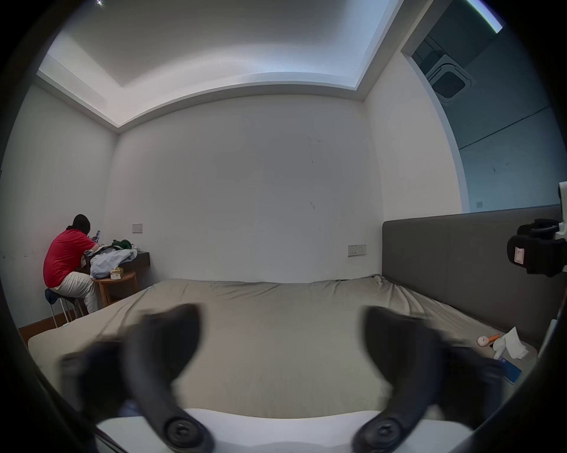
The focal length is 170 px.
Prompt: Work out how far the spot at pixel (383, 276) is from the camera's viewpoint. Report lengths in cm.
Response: 128.5 centimetres

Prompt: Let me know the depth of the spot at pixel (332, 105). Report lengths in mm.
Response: 1406 millimetres

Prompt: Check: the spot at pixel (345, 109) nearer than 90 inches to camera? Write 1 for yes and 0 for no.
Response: 1

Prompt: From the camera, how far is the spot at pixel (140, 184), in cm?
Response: 135.7 centimetres

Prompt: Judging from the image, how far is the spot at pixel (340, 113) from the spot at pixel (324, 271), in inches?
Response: 61.6 inches

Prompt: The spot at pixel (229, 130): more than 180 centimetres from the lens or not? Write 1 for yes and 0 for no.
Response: 0

